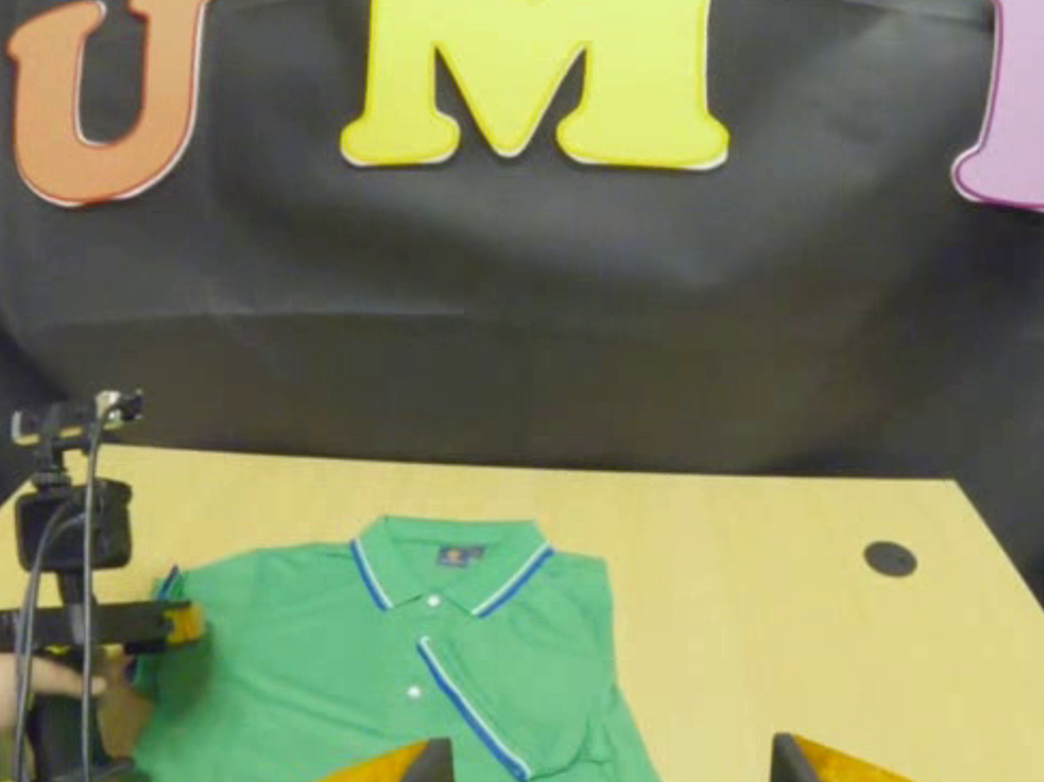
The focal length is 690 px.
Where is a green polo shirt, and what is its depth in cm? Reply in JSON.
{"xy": [396, 636], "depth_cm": 50.7}
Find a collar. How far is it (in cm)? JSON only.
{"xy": [404, 546], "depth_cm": 60.3}
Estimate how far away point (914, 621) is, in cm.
55.0
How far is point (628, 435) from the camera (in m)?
0.723
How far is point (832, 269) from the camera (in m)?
0.613
